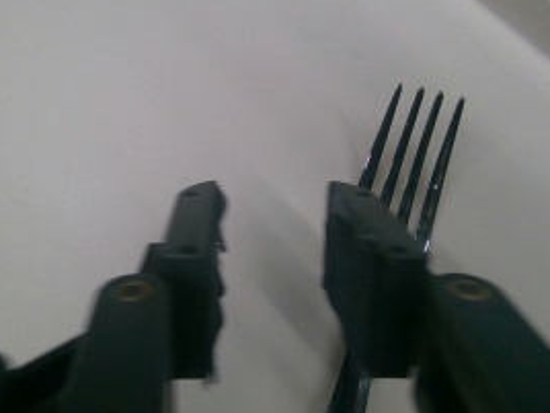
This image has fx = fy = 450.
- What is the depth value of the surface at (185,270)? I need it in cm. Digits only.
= 7.6
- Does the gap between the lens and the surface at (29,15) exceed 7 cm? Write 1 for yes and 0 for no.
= 1
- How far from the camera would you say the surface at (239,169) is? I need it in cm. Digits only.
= 14.7
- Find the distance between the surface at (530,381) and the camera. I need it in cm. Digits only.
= 5.6
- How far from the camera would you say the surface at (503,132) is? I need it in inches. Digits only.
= 5.8
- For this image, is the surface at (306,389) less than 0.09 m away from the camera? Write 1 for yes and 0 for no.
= 0
